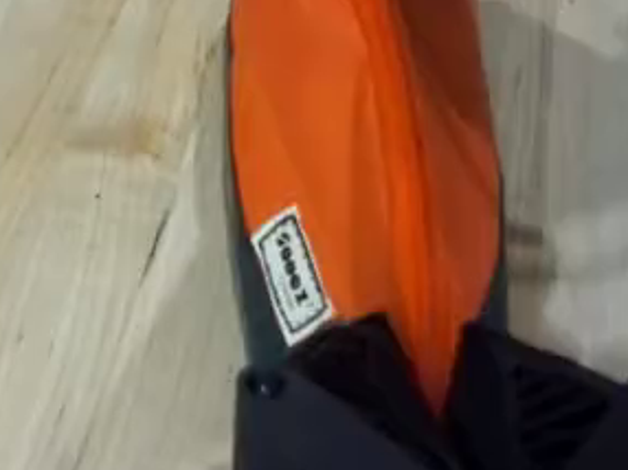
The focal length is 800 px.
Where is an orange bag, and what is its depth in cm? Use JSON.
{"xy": [365, 159], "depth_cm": 19.4}
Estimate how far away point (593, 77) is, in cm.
32.9
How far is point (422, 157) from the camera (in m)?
0.188
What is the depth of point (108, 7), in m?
0.345
